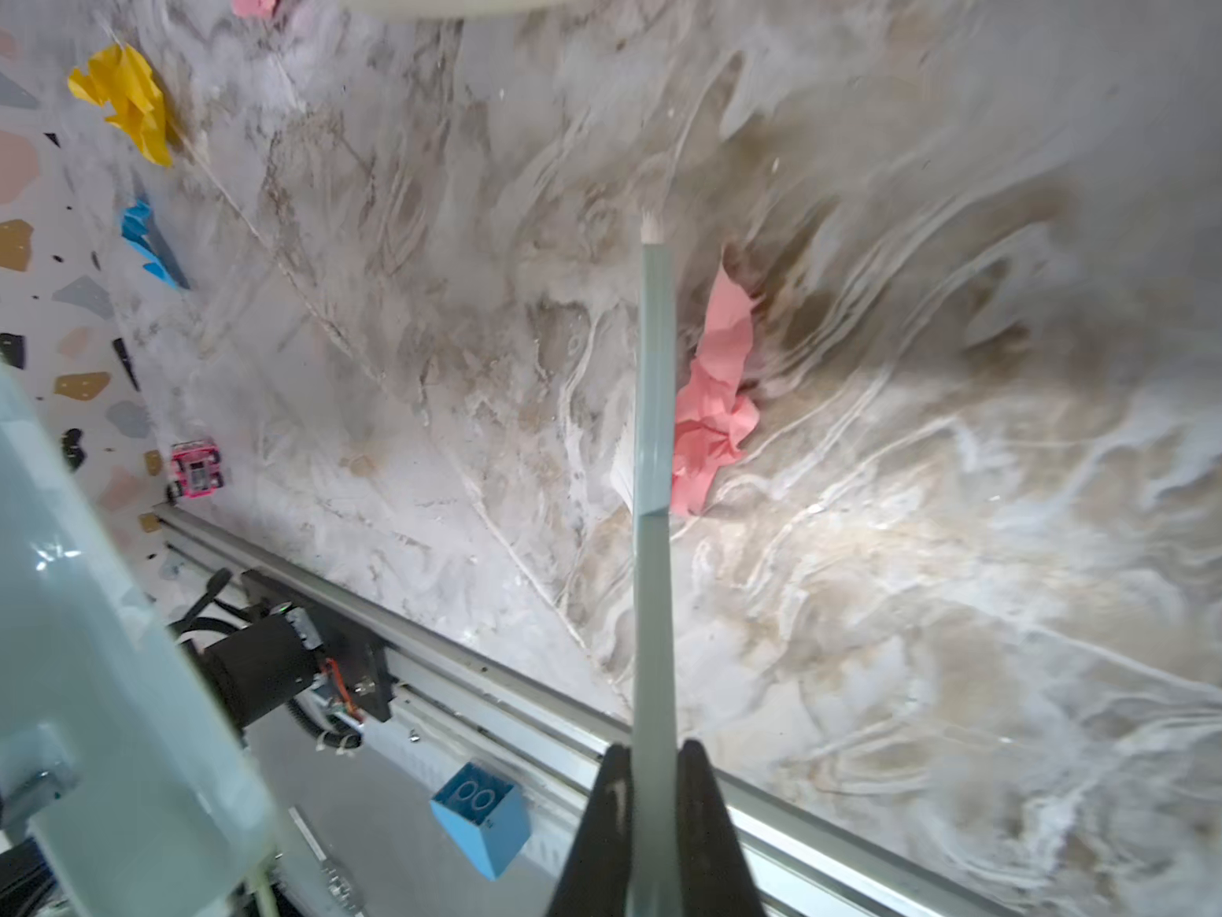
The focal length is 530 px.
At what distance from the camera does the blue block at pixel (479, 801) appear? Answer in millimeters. 332 millimeters, roughly.
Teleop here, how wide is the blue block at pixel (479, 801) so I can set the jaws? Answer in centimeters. Somewhere near 6.1 centimeters.
